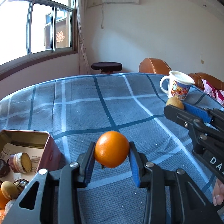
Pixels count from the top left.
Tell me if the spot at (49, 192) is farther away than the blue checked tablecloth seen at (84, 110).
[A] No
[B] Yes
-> [A] No
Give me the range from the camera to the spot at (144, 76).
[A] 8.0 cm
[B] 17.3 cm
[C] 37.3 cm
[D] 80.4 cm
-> [C] 37.3 cm
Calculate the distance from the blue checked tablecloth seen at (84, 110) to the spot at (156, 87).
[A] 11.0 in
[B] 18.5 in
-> [A] 11.0 in
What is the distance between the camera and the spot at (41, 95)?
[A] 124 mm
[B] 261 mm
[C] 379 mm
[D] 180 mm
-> [B] 261 mm
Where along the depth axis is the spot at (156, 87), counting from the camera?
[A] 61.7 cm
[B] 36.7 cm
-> [B] 36.7 cm
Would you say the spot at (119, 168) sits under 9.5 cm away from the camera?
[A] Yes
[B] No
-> [B] No
